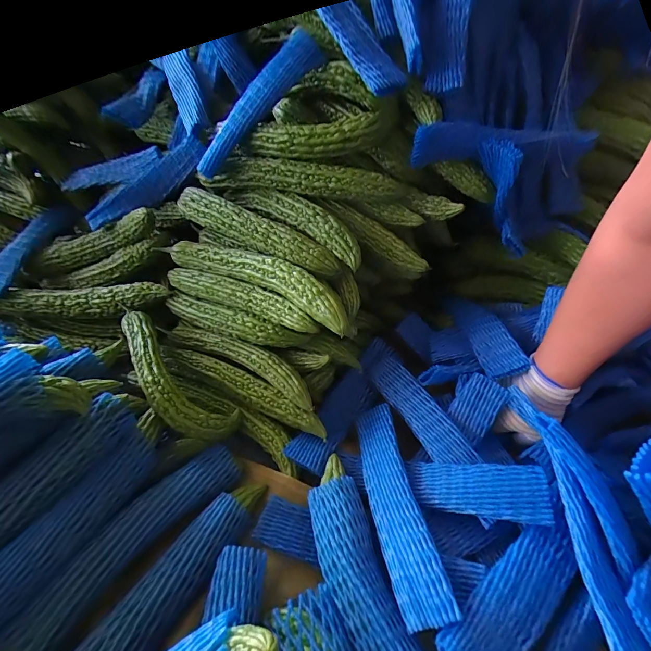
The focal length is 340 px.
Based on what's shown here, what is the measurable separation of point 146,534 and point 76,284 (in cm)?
44.5

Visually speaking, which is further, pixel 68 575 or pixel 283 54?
pixel 283 54

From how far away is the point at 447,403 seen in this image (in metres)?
0.490

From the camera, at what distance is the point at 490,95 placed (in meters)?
0.482

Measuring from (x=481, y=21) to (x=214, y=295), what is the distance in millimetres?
500

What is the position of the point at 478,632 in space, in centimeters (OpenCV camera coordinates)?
(12.7, 25.5, 28.4)

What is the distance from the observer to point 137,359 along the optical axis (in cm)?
44.9

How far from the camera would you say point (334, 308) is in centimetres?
40.5

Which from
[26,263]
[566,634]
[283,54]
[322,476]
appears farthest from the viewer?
[26,263]

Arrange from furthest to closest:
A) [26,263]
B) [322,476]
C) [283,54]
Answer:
[26,263] → [283,54] → [322,476]

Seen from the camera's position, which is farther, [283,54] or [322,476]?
[283,54]

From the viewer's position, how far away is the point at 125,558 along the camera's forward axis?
1.138 ft

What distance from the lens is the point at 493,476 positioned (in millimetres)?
361

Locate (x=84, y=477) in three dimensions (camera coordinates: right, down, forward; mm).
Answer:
(-250, 158, 355)

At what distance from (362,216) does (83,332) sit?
1.660 ft

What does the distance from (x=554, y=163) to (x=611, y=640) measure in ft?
1.844

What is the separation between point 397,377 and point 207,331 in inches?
11.59

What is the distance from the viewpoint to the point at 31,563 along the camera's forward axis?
30.8 cm

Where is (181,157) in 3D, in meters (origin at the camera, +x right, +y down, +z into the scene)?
(-0.230, -0.269, 0.547)

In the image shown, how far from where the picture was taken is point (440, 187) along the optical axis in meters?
0.533

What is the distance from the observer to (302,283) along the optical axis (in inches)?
16.71

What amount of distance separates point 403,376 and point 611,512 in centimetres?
25.5

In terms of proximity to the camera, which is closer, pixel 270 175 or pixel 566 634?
pixel 566 634
